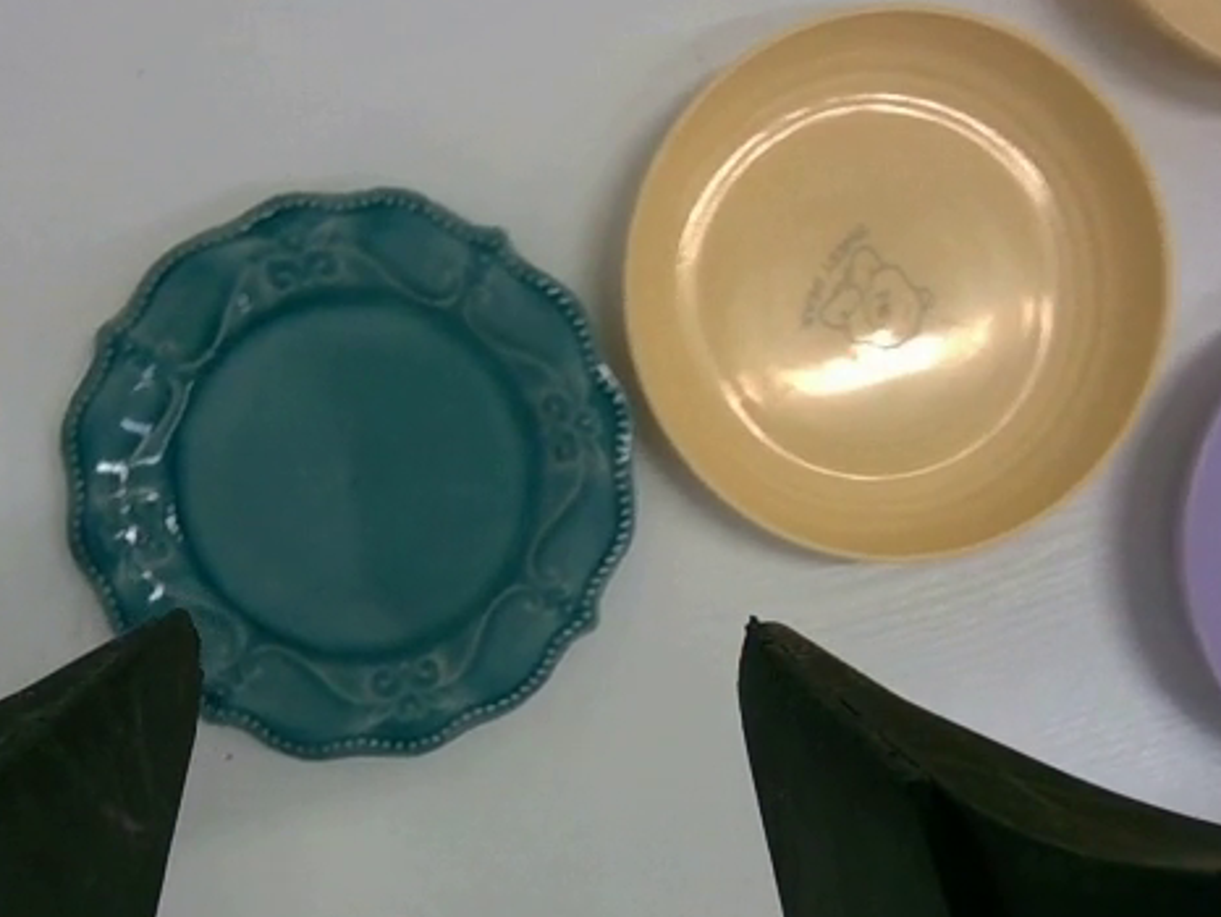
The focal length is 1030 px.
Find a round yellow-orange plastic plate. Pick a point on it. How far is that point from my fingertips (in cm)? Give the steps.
Where the fingertips would meet: at (474, 645), depth ≈ 14.9 cm
Round yellow-orange plastic plate: at (897, 247), depth ≈ 38.4 cm
Ahead = object depth − fingertip depth = 38.4 − 14.9 = 23.5 cm
Right of the fingertips ≈ 14.8 cm
Down from the fingertips ≈ -12.0 cm
Total distance = √(ahead² + right² + down²) = √(23.5² + 14.8² + (-12.0)²) = 30.3 cm
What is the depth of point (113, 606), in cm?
36.9
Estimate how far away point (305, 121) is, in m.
0.379
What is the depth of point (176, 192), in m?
0.379
